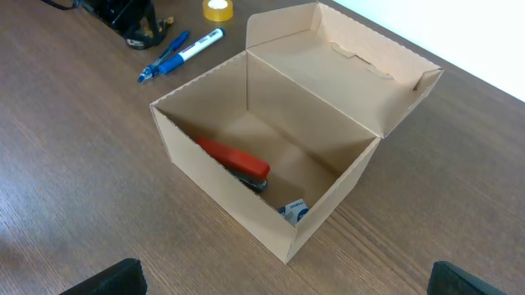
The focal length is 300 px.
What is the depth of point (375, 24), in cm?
60.6
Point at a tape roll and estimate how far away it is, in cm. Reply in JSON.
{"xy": [218, 14], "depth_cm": 54.6}
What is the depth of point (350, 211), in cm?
36.1
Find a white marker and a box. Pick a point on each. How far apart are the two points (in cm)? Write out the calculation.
White marker: pixel (191, 51), depth ≈ 48.1 cm
Box: pixel (305, 99), depth ≈ 33.9 cm
Offset across the image ≈ 20.7 cm
Depth offset = 48.1 − 33.9 = 14.2 cm
Total distance = √(offset across the image² + depth offset²) = √(20.7² + 14.2²) = 25.1 cm
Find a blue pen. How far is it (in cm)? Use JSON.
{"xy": [150, 72], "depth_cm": 45.0}
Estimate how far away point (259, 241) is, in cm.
33.0
